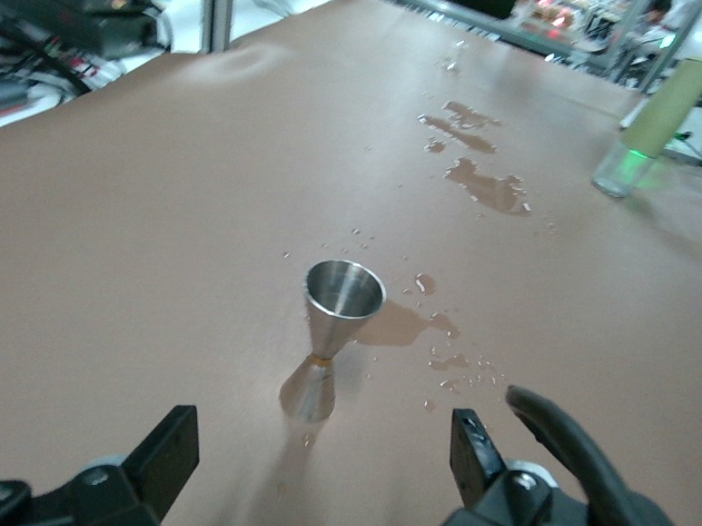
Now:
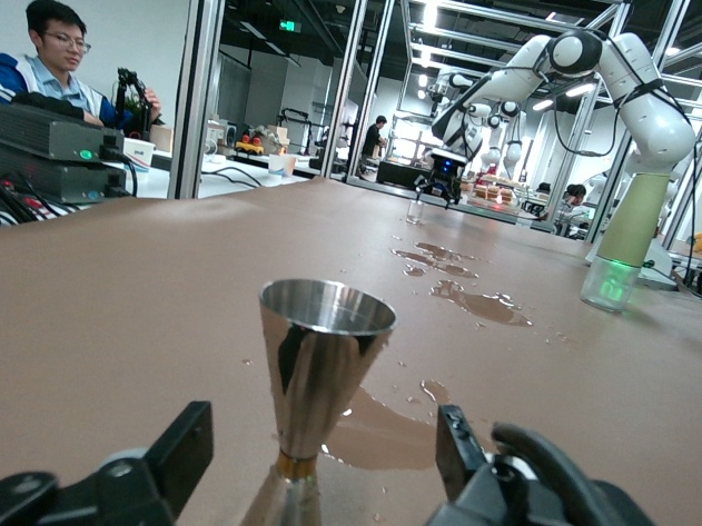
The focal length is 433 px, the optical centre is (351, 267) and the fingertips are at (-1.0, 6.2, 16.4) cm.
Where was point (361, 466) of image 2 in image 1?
[362, 342]
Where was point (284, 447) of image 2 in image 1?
[314, 352]
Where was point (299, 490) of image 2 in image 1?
[322, 371]
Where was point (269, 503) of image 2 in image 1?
[305, 377]
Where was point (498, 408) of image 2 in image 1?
[471, 301]
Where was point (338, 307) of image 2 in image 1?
[353, 276]
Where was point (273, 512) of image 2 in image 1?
[306, 380]
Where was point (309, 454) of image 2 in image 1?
[329, 356]
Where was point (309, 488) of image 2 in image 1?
[328, 370]
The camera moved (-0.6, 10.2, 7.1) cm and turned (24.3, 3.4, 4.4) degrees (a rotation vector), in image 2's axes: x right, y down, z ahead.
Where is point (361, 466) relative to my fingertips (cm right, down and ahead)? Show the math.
Same point in image 1: (362, 342)
Lens distortion: small
Without the rotation = (362, 342) rotated by (-24.3, -3.4, -4.4) degrees = (350, 560)
Shift in y = 560 − 466 = 94 px
Pixels from centre = 560 − 267 = 293 px
Depth = (focal length × move down − pixels from centre × move ahead) ÷ shift = (433 × 10.2 − 293 × 7.1) ÷ 94 = (4416.6 − 2080.3) ÷ 94 = 2336.3 ÷ 94 = 24.9 cm
Right of the camera ≈ 0.5 cm
Down from the camera ≈ 11.6 cm
From the fingertips = (right, down, depth) − fingertips = (0.5, 11.6, 24.9) − (-1.0, 6.2, 16.4) = (1.5, 5.4, 8.5) cm
Would the fingertips close on that exact spot? no
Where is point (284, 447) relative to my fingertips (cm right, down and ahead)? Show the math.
Same point in image 1: (314, 352)
Lens distortion: small
Without the rotation = (314, 352) rotated by (-24.3, -3.4, -4.4) degrees = (293, 581)
Shift in y = 581 − 447 = 134 px
Pixels from centre = 581 − 267 = 314 px
Depth = (focal length × move down − pixels from centre × move ahead) ÷ shift = (433 × 10.2 − 314 × 7.1) ÷ 134 = (4416.6 − 2229.4) ÷ 134 = 2187.2 ÷ 134 = 16.3 cm
Right of the camera = (x − centre x) × depth ÷ focal length = (284 − 351) × 16.3 ÷ 433 = -2.5 cm
Down from the camera = (y − centre y) × depth ÷ focal length = (447 − 267) × 16.3 ÷ 433 = 6.8 cm
From the fingertips = (right, down, depth) − fingertips = (-2.5, 6.8, 16.3) − (-1.0, 6.2, 16.4) = (-1.5, 0.6, -0.1) cm
Would the fingertips close on that exact spot? yes
